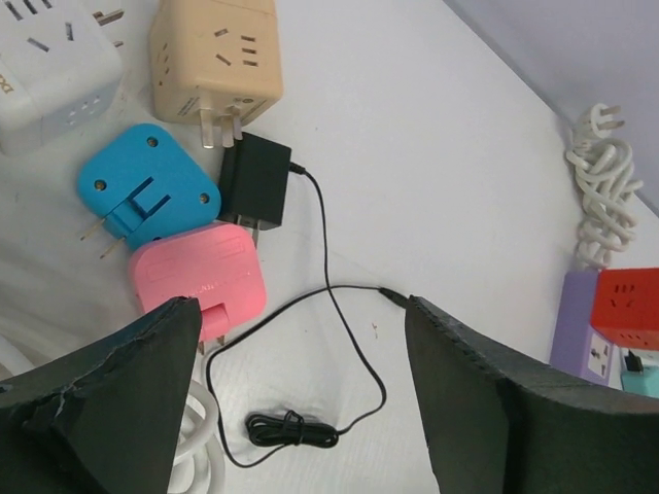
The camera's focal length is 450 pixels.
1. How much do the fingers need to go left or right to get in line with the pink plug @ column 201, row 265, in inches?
2.1 in to the left
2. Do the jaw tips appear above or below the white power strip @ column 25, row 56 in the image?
Below
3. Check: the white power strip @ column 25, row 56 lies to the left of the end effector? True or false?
True
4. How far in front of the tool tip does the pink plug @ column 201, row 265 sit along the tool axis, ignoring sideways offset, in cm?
5.8 cm
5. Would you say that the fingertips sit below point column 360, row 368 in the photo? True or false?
False
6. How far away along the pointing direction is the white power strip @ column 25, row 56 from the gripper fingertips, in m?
0.095 m
